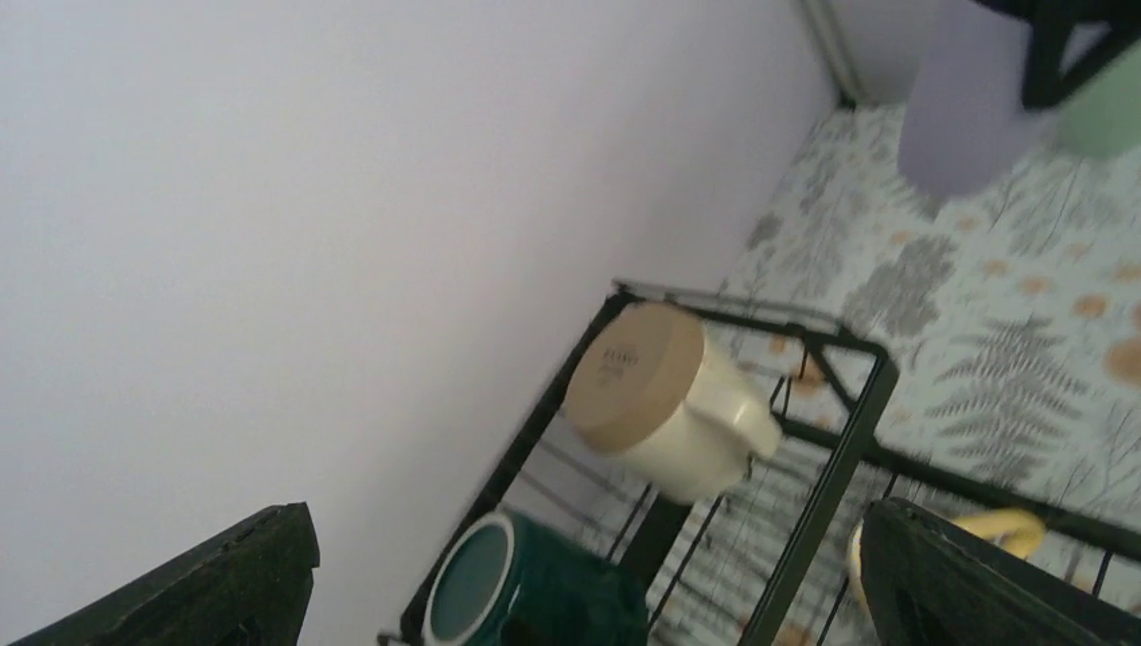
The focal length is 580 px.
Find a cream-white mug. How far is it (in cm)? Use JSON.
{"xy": [664, 407], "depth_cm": 29.0}
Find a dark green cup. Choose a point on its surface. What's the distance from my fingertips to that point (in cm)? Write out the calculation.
Where the fingertips would meet: pixel (584, 532), depth: about 9.5 cm
Dark green cup: pixel (525, 591), depth: about 26.6 cm
Ahead = object depth - fingertip depth = 26.6 - 9.5 = 17.1 cm
Right of the fingertips: about -2.4 cm
Down from the fingertips: about 8.9 cm
Distance = sqrt(ahead^2 + right^2 + down^2) = sqrt(17.1^2 + (-2.4)^2 + 8.9^2) = 19.4 cm
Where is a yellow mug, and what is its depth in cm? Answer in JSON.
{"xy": [1012, 528], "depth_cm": 33.6}
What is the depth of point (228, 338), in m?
0.410
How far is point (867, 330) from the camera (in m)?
0.560
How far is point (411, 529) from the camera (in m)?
0.520
